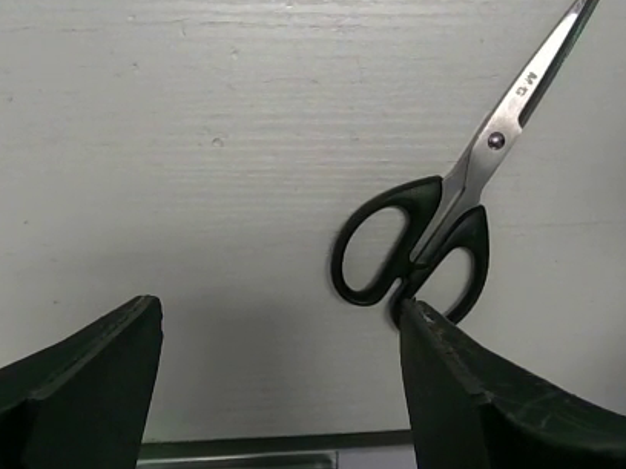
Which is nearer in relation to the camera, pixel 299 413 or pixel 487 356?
pixel 487 356

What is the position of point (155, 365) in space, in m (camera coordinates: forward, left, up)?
(0.143, 0.038, -0.031)

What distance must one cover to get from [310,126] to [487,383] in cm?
16.4

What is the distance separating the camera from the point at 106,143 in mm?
236

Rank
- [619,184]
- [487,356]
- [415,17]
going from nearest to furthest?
[487,356] < [415,17] < [619,184]

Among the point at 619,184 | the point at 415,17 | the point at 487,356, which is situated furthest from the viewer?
the point at 619,184

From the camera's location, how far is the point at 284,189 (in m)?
0.245

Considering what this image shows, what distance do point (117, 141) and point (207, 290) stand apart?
0.232ft

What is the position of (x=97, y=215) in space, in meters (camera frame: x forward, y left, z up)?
(0.243, 0.088, 0.008)

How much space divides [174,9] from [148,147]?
0.175 feet

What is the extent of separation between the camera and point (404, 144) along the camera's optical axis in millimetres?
243

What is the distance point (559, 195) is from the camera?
252mm

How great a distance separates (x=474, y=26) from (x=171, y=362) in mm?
186

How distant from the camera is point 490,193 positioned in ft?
0.820

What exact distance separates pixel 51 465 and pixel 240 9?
0.185 m

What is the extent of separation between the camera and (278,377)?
264 mm

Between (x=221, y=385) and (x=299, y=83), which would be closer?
(x=299, y=83)

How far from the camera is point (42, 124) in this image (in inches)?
9.19

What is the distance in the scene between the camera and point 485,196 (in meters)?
0.250

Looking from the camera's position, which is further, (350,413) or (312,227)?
(350,413)

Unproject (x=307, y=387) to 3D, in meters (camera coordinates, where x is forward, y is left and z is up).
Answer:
(0.266, 0.002, -0.068)

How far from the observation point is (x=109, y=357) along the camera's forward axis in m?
0.110

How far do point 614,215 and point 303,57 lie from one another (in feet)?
0.478
